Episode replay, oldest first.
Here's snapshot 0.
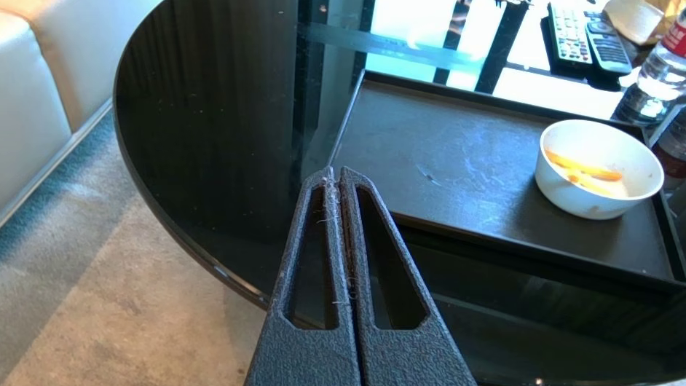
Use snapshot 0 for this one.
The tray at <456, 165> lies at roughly 56 centimetres from the camera.
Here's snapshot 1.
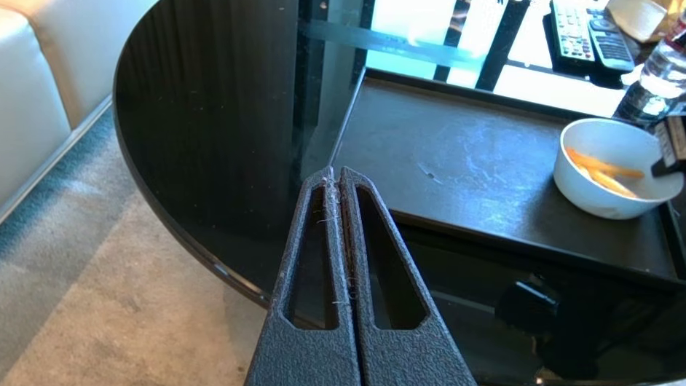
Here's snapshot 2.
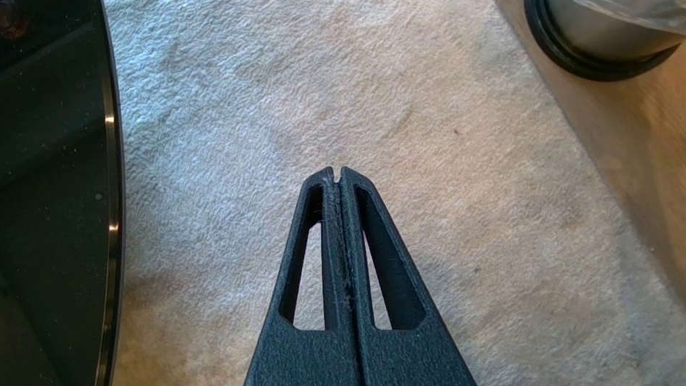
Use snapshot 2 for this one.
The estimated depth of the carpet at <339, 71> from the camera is 67 centimetres.
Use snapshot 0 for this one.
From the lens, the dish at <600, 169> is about 56 centimetres away.
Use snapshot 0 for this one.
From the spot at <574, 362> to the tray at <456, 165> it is 23 centimetres.
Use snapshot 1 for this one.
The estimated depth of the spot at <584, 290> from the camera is 46 centimetres.
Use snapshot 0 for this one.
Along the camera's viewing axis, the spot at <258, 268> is 42 centimetres out.
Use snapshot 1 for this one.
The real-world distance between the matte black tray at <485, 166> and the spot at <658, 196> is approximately 16 centimetres.
